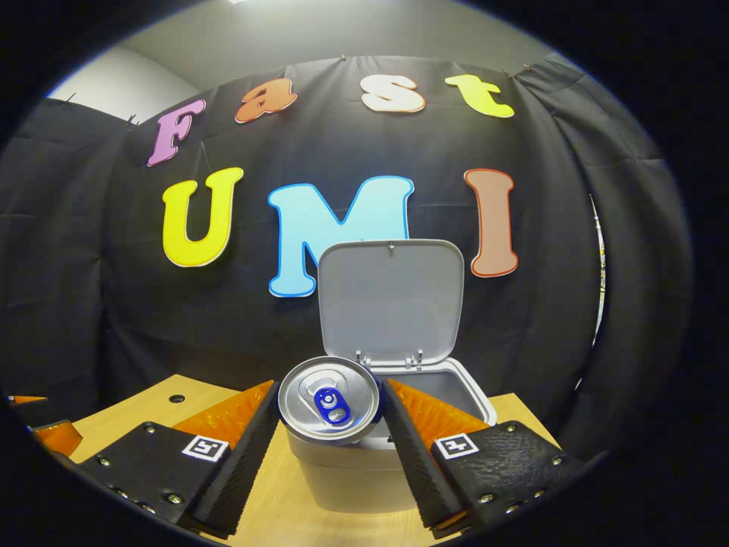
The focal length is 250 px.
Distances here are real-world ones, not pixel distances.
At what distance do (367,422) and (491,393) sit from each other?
702 millimetres

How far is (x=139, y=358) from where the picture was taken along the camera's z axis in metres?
0.533

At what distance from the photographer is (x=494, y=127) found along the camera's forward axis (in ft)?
1.640

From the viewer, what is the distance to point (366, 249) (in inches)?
11.75

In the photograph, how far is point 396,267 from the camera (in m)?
0.302

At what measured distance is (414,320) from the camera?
1.044 feet

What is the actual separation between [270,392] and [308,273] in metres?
0.423

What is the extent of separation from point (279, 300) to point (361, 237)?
0.255 m

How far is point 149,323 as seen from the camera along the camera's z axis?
0.541m

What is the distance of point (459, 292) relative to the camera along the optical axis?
304 millimetres

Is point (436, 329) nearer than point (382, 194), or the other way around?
point (436, 329)

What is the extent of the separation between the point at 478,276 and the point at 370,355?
36.1 cm

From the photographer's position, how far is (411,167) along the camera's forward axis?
516 mm

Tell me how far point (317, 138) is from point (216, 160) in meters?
0.304

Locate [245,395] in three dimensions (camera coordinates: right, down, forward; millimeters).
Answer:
(-65, 79, 108)

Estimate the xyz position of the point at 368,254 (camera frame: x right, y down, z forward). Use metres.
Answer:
(0.006, -0.027, 0.300)

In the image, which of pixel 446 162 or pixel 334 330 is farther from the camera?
pixel 446 162

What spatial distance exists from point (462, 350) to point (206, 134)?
1052 millimetres

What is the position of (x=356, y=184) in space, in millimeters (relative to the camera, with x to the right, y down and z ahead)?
(-13, -232, 521)

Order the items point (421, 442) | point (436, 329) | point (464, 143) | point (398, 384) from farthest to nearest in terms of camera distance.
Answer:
point (464, 143)
point (436, 329)
point (398, 384)
point (421, 442)

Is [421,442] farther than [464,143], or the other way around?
[464,143]

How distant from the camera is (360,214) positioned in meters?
0.514

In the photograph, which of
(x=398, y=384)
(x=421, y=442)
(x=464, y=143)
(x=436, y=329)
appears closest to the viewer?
(x=421, y=442)
